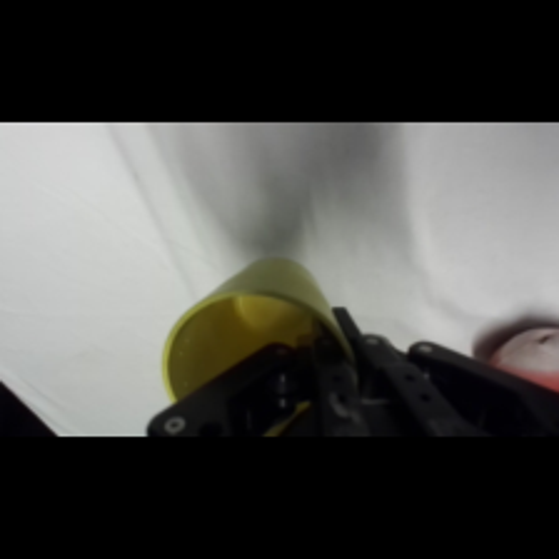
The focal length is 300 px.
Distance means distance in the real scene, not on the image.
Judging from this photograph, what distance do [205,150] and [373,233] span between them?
0.449 feet

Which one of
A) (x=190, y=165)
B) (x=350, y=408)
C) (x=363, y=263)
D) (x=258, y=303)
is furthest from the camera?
(x=363, y=263)

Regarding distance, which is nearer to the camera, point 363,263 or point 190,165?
point 190,165

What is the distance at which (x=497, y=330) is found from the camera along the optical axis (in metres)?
0.27

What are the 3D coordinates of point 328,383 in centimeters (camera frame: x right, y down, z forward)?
(1.4, 2.9, 8.9)

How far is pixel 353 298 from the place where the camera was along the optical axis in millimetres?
265

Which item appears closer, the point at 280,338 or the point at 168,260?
the point at 280,338

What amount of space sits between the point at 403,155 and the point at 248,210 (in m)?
0.12

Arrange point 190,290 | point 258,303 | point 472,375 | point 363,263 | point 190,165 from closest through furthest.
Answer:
point 472,375
point 258,303
point 190,165
point 363,263
point 190,290

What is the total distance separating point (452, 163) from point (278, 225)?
127 mm

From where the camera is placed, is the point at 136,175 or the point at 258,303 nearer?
the point at 258,303

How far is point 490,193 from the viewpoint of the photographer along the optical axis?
0.21 m

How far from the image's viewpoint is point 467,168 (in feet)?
0.66

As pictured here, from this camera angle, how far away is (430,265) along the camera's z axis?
0.24 metres

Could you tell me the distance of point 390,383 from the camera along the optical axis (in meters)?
0.09

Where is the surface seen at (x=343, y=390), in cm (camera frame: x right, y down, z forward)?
(1.8, 3.1, 8.6)

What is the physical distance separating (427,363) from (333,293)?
0.511 feet

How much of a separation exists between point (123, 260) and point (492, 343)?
1.122ft

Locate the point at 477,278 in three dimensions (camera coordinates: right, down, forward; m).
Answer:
(0.159, -0.004, 0.243)

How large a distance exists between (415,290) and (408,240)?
0.156ft

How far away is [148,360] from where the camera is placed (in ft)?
1.10

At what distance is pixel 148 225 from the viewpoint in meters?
0.25

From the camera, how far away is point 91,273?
279 millimetres
